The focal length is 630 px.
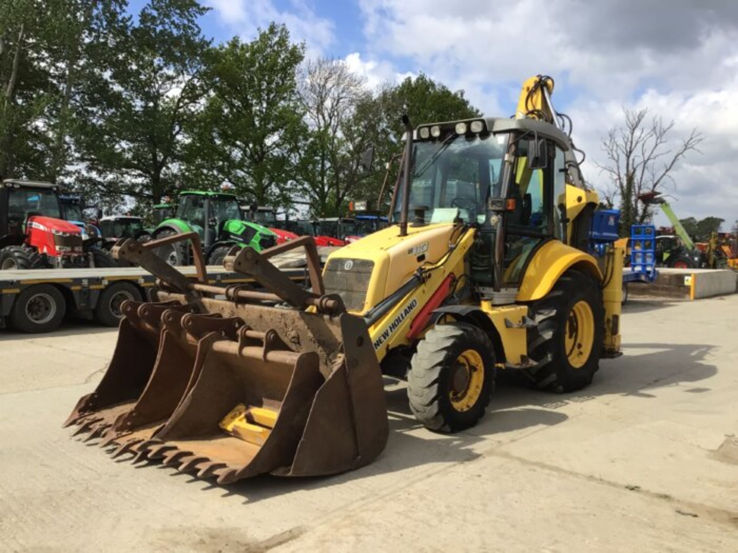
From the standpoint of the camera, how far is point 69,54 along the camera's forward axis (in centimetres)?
2697

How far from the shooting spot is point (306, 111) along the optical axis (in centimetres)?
3519

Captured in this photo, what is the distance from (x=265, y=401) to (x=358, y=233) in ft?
80.2

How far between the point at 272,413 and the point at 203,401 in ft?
1.73

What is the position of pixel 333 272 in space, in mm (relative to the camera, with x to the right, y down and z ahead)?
(-332, -34, 5945)

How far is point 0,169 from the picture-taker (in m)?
24.8

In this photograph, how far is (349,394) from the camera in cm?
419

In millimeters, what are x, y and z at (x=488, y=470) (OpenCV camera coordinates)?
(840, 1364, 4434)

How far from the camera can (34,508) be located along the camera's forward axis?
378cm

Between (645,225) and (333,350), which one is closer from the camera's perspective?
(333,350)

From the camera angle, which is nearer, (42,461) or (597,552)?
(597,552)

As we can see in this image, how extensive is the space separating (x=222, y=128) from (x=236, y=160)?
1.77 m

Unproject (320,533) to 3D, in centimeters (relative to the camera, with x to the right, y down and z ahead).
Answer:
(-27, 141, 345)

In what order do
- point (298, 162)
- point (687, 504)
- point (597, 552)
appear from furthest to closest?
point (298, 162) → point (687, 504) → point (597, 552)

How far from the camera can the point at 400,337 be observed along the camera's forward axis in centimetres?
548

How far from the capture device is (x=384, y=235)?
6234 millimetres

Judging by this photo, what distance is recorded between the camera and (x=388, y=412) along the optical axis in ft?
19.3

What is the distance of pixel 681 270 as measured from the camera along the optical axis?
2172 centimetres

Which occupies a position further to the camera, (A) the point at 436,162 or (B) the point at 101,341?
(B) the point at 101,341

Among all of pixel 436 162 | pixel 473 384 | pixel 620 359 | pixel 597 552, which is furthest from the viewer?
pixel 620 359

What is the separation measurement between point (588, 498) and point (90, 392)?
16.0 feet

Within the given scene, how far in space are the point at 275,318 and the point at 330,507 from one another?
1.49m

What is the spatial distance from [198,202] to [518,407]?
1356cm
